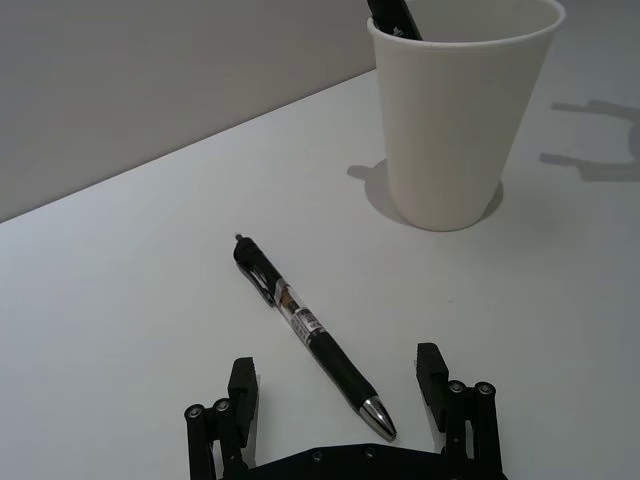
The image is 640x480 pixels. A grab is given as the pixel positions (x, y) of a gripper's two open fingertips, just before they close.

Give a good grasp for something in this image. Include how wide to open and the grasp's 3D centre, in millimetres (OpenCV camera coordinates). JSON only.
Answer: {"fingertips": [[280, 347], [333, 311]], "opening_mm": 34, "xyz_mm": [-7, 50, 205]}

